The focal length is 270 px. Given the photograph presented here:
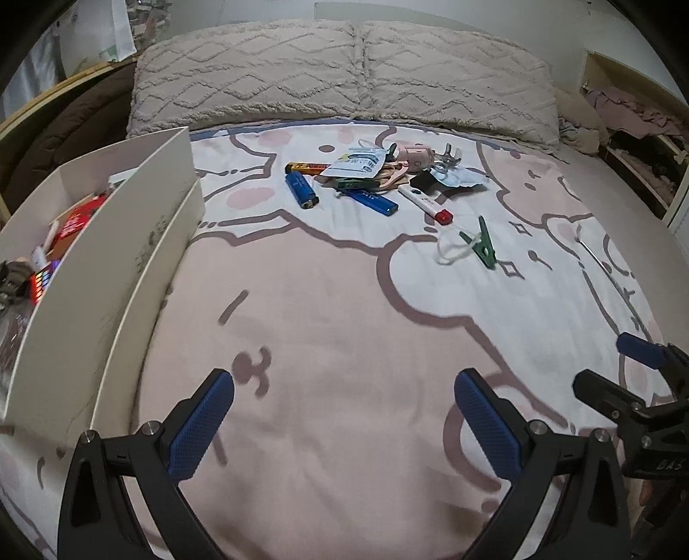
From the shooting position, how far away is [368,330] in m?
0.193

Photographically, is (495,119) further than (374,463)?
Yes

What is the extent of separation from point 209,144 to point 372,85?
1.490 ft

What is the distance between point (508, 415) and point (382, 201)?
0.262m

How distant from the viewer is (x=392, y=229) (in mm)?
262

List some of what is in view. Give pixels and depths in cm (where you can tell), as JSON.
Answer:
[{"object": "green clothes peg", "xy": [483, 247], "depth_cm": 23.8}, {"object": "blue stick", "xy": [373, 201], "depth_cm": 28.6}, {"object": "white box", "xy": [112, 241]}, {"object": "blue lighter", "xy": [302, 190], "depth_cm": 29.7}, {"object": "red cap", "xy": [444, 217], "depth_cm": 27.0}]

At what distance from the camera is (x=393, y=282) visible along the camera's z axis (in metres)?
0.220

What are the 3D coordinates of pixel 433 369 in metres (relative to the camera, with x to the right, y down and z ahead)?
(0.065, 0.052, 0.174)

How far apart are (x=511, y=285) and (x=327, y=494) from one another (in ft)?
0.783

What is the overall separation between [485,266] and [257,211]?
255mm

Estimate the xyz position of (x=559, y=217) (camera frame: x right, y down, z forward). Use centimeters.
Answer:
(35.4, -12.7, 30.7)

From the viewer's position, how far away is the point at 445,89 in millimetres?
502

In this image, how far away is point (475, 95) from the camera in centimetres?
50.0

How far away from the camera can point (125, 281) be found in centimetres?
15.2

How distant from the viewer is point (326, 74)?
0.484 meters

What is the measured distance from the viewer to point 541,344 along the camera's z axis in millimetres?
183

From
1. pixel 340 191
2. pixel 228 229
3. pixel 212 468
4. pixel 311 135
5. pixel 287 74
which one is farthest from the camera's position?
pixel 287 74

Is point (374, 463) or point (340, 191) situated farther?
point (340, 191)
